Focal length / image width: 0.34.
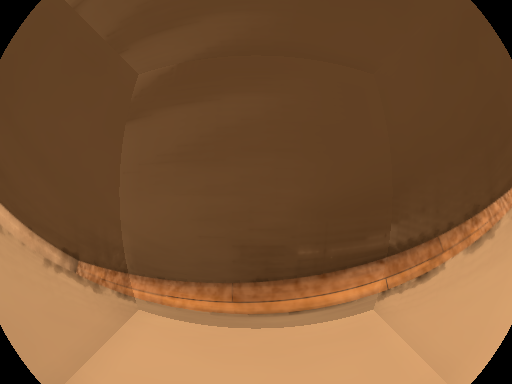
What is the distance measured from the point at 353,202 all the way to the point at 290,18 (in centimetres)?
17.4

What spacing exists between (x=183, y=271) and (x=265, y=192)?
42.7 cm

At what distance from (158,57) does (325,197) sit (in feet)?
0.556

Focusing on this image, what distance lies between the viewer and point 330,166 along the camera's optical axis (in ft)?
0.413

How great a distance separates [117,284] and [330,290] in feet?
3.500

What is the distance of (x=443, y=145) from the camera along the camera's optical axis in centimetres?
9.7

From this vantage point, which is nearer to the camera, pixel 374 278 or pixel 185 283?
pixel 374 278

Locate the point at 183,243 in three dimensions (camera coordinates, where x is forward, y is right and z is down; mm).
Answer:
(248, -113, 81)

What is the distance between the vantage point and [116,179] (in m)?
0.127

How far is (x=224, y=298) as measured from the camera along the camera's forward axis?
55.5 cm

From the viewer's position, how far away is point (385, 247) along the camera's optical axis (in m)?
0.356

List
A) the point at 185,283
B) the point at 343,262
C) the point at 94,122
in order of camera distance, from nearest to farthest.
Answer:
the point at 94,122 < the point at 343,262 < the point at 185,283

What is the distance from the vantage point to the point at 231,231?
0.211 metres

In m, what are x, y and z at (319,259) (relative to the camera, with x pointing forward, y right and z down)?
(0.350, 0.142, 0.151)

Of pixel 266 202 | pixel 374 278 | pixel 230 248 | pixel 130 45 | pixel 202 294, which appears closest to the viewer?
pixel 130 45

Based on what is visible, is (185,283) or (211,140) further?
(185,283)

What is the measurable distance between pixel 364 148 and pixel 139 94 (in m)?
0.155

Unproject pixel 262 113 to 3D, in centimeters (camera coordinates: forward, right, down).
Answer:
(9.1, 0.4, -4.4)

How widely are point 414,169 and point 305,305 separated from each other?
537mm

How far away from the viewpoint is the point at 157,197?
15.1cm

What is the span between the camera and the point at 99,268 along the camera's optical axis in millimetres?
750

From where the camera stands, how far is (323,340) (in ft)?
0.246

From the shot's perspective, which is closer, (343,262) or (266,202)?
(266,202)
